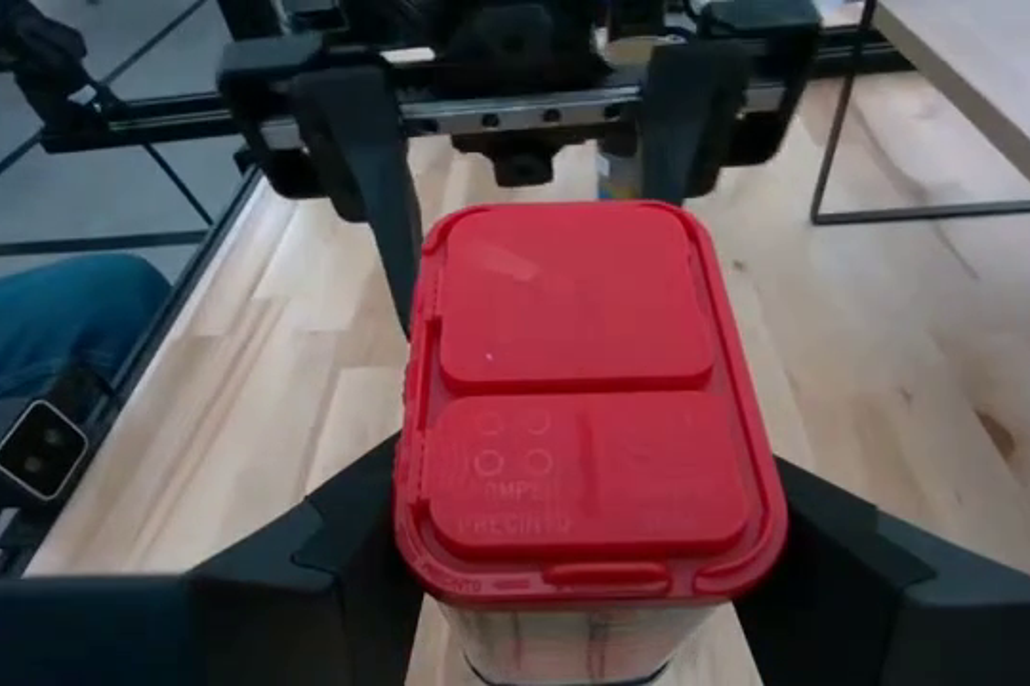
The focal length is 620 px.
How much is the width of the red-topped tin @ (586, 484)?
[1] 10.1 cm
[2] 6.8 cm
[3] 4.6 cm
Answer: 3
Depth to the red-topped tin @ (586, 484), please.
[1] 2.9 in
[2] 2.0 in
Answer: 1
